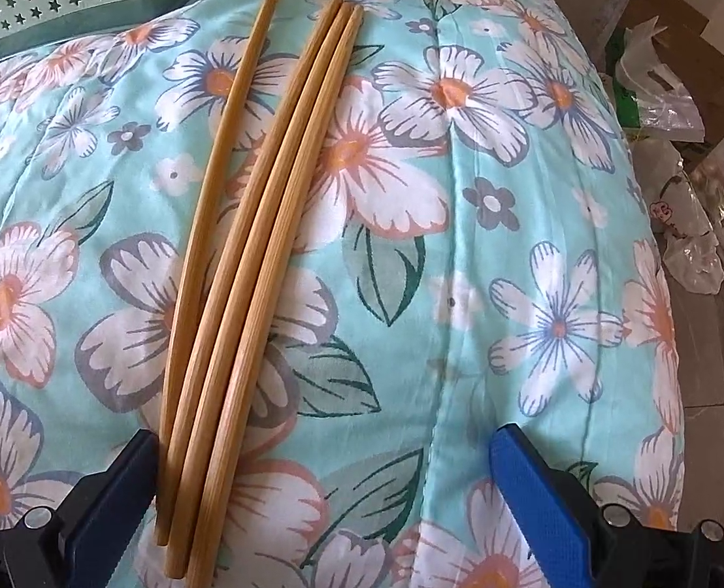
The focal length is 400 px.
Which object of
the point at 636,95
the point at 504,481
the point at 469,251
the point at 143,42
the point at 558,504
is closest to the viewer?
the point at 558,504

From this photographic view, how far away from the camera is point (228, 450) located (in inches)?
3.67

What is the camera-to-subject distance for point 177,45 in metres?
0.147

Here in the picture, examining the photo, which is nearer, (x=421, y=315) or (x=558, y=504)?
(x=558, y=504)

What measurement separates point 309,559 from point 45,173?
0.172m

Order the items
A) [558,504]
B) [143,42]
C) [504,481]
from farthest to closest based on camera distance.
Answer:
[143,42]
[504,481]
[558,504]

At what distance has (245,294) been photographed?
0.108 m

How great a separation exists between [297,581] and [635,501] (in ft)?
0.341

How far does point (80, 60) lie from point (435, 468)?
245mm

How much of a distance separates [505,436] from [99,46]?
0.252 metres

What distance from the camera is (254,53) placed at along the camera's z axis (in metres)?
0.145

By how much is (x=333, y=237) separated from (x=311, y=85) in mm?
68

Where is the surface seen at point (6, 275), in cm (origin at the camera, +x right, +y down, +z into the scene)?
(-13.3, -1.0, 10.7)

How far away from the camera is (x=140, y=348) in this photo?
10.4 cm

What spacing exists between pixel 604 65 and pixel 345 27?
58.9cm

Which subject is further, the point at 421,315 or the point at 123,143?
the point at 123,143

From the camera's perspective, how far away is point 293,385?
10.1 cm

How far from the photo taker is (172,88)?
13.8 centimetres

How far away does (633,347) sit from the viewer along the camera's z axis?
0.357ft

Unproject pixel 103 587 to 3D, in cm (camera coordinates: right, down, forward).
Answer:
(-5.3, 6.2, 5.4)

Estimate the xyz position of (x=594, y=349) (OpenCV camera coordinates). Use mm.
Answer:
(70, 15, 105)

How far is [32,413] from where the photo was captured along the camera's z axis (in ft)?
0.304

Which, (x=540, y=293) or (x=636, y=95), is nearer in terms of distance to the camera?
(x=540, y=293)
